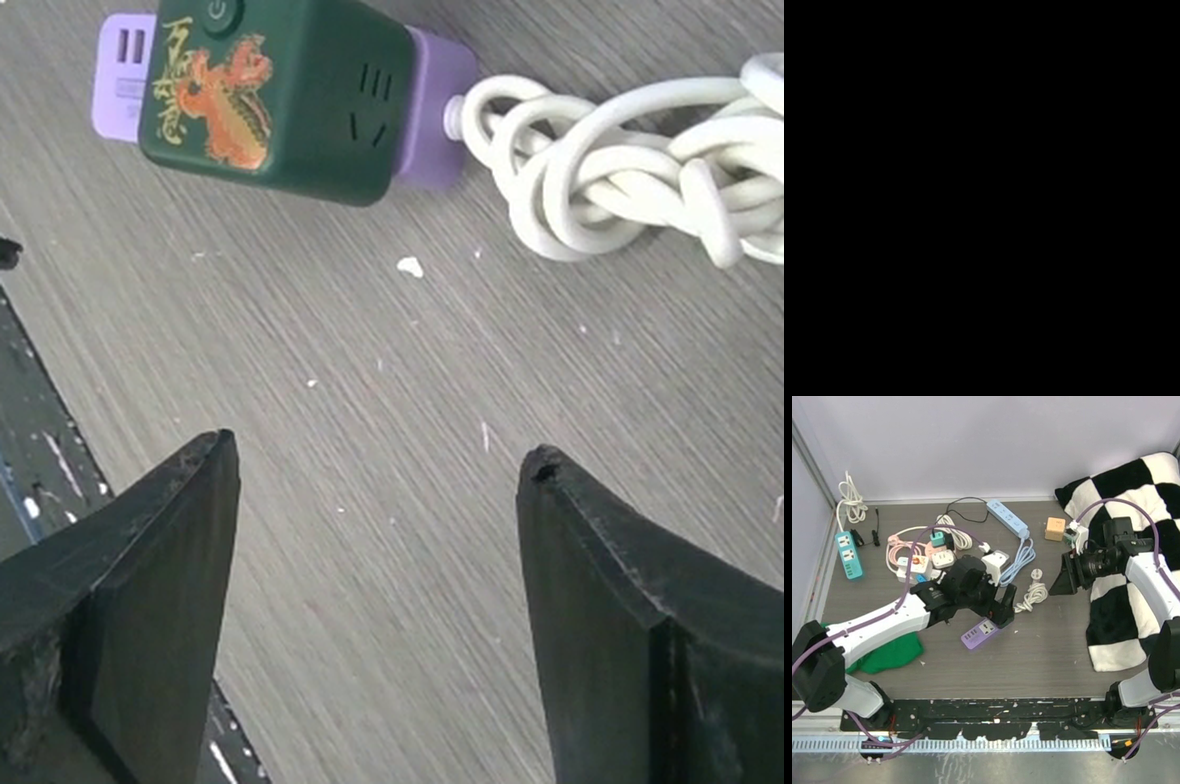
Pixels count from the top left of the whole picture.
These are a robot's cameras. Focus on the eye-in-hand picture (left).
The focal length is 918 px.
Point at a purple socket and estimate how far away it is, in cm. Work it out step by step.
Position in the image: (440, 77)
Opposite edges: (430, 189), (444, 40)
Apparent size = √((444 − 430)² + (189 − 40)²) = 150 px
Real size ≈ 4.7 cm
Distance from the camera = focal length × real size ÷ apparent size = 918 × 4.7 ÷ 150 = 28.8 cm
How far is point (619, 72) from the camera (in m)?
0.28
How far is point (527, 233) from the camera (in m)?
0.25
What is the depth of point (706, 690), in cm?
6.3
